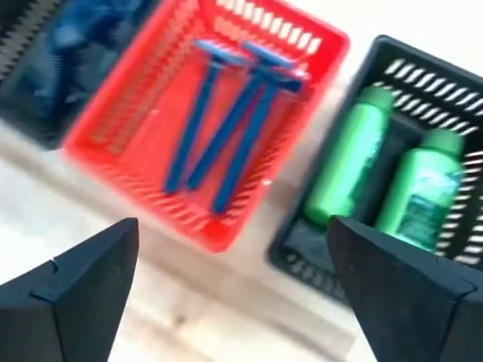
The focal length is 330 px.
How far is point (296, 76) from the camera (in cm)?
23.2
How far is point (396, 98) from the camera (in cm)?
23.0
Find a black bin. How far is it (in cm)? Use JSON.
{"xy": [449, 100], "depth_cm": 21.1}
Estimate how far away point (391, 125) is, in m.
0.24
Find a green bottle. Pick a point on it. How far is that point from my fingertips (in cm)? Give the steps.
Where the fingertips would meet: pixel (241, 235), depth ≈ 10.9 cm
Green bottle: pixel (335, 192), depth ≈ 19.8 cm
Forward = object depth - fingertip depth = 19.8 - 10.9 = 8.9 cm
Right of the fingertips ≈ 6.6 cm
Down from the fingertips ≈ -1.1 cm
Distance = sqrt(forward^2 + right^2 + down^2) = sqrt(8.9^2 + 6.6^2 + (-1.1)^2) = 11.1 cm
